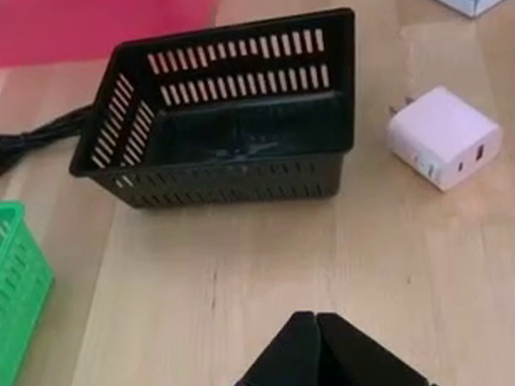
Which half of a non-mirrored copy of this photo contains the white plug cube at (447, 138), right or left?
right
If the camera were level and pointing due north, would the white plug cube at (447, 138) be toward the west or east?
east
